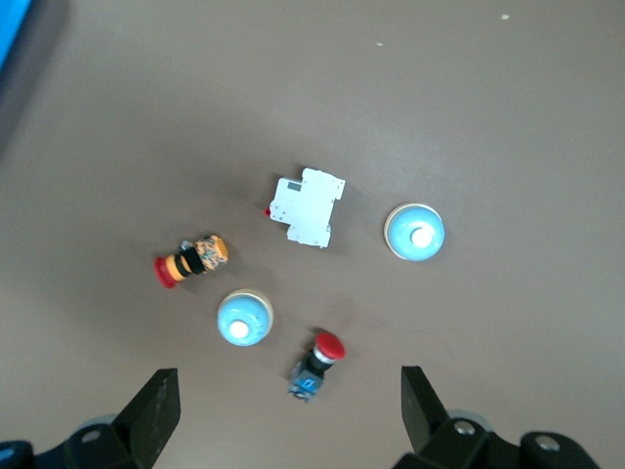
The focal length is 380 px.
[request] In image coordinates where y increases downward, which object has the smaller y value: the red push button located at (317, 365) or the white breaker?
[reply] The white breaker
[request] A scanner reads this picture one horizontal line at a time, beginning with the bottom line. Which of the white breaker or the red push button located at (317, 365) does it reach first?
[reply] The red push button
